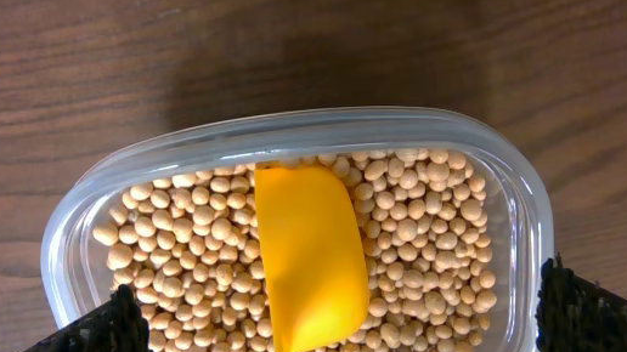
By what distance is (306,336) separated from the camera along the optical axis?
137 mm

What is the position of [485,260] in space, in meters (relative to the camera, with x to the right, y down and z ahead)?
(0.064, 0.031, 0.144)

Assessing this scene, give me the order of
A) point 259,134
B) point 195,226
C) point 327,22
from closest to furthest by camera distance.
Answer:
point 259,134, point 195,226, point 327,22

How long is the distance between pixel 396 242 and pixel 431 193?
2.2 centimetres

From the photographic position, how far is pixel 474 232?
5.58 inches

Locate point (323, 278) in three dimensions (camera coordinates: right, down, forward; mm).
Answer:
(4, 34, 132)

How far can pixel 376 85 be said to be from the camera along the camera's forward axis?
17.8 centimetres

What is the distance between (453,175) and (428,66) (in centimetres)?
6.3

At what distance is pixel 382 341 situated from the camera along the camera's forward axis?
0.513 feet

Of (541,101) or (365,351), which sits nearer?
(365,351)

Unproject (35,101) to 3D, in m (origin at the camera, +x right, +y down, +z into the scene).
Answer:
(-0.125, -0.034, 0.181)

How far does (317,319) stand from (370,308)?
0.025 m

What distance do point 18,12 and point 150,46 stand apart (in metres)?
0.055

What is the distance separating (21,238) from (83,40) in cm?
10.6

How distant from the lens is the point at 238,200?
13.6 cm

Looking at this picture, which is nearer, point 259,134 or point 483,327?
point 259,134

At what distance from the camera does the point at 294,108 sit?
0.181 metres

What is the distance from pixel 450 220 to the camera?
14.2 centimetres

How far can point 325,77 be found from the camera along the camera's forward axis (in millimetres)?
177

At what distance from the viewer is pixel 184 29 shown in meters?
0.172

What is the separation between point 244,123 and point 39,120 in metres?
0.124

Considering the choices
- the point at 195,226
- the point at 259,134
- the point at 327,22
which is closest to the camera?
the point at 259,134
